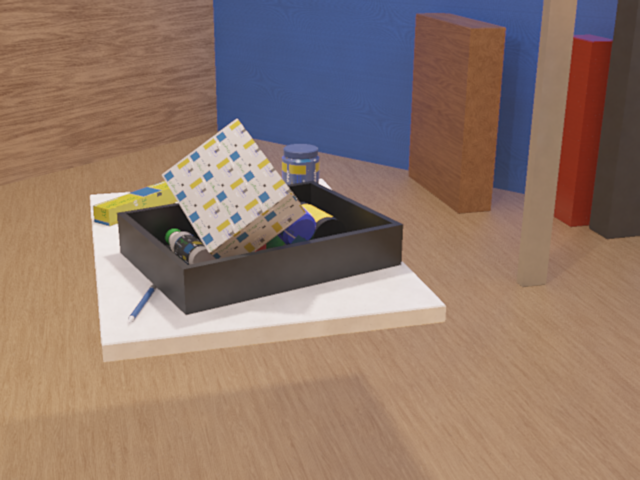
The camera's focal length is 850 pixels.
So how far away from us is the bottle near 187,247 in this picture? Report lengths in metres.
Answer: ~1.43 m
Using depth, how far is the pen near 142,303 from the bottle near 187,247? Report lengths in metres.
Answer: ~0.17 m
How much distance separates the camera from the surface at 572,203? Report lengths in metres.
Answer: ~3.60 m
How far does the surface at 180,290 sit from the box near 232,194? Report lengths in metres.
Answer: ~0.18 m
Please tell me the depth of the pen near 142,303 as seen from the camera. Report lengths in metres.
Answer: ~1.29 m
